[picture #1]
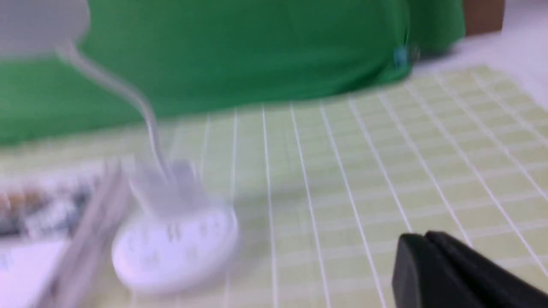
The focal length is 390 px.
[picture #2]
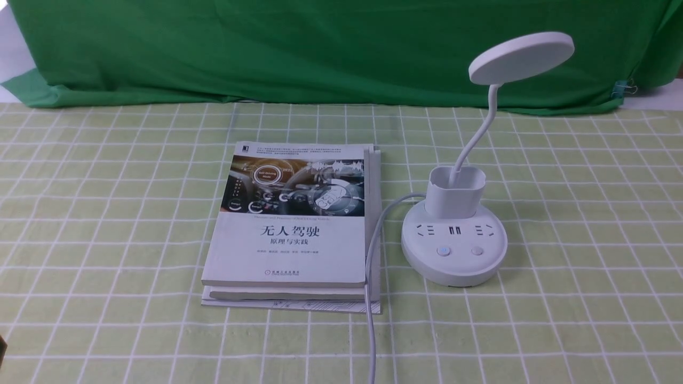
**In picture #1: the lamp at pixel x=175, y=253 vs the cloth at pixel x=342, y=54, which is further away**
cloth

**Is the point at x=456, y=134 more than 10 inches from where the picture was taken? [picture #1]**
Yes.

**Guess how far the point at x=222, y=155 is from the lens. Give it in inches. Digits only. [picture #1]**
23.2

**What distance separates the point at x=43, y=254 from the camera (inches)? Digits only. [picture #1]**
16.6

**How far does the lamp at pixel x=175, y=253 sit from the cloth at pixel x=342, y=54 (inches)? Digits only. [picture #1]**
17.0

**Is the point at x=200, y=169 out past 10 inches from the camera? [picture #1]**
Yes.

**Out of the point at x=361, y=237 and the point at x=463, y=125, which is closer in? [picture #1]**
point at x=361, y=237

